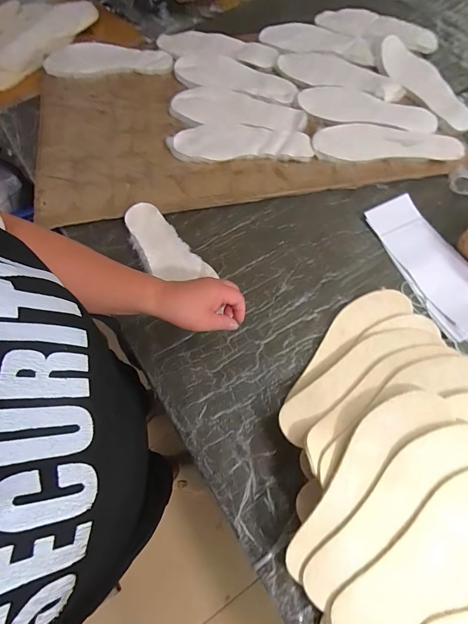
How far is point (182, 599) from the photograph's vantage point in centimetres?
105.5

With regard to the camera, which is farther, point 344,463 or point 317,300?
point 317,300

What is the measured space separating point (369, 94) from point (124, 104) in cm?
50.7

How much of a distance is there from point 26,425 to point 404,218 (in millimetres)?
644

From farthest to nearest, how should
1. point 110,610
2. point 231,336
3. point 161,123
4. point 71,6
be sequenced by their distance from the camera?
point 110,610 → point 71,6 → point 161,123 → point 231,336

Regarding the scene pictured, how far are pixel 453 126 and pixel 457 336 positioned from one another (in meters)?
0.435

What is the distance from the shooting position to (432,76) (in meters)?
0.777

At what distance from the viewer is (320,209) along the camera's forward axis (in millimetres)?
675

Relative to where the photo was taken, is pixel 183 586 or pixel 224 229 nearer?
pixel 224 229

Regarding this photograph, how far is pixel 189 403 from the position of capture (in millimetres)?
533

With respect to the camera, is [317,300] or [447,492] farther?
[317,300]

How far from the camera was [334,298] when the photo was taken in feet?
1.979

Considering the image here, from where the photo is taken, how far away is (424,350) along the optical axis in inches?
20.73

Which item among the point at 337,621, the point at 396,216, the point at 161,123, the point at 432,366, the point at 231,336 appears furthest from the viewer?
the point at 161,123

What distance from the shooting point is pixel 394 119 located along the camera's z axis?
723 millimetres

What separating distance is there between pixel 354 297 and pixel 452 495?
0.305 metres

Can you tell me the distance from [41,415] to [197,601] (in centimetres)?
109.8

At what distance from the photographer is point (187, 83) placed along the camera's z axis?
779 mm

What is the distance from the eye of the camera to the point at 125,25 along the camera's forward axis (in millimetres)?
900

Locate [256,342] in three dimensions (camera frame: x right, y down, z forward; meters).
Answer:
(0.035, 0.048, 0.575)

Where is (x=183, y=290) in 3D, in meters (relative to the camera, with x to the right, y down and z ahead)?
(-0.063, -0.027, 0.463)

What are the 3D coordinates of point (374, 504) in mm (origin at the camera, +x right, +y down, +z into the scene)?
(154, 212, 401)

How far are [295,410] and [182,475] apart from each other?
0.862 m
